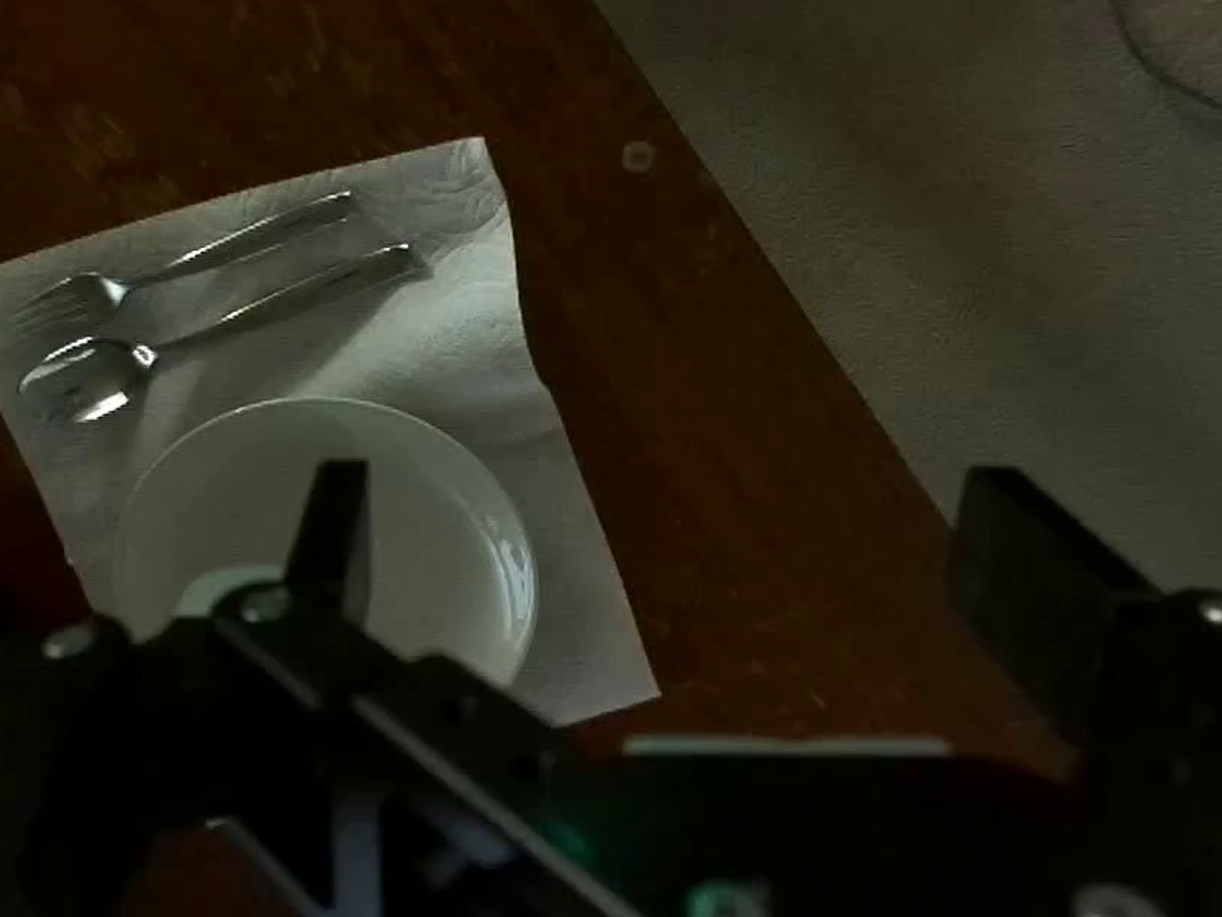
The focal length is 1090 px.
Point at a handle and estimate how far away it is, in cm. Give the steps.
Location: (315, 214)
Endpoints: (136, 284), (352, 198)
Size in pixels = √((352 - 136)² + (284 - 198)²) = 232 px
True size ≈ 11.6 cm
Distance from the camera = focal length × true size / size in pixels = 1090 × 11.6 / 232 = 54.5 cm
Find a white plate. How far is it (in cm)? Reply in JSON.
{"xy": [215, 503], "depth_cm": 56.9}
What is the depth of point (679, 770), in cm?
9.2
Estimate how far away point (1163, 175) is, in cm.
127.5
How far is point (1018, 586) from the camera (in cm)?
14.2
